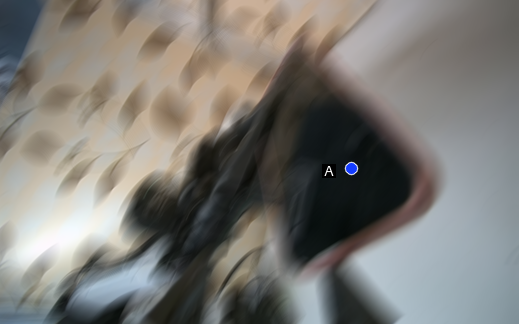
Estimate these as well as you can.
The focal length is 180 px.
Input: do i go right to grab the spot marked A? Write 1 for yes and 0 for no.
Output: 1
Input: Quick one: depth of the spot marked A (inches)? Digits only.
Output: 2.8
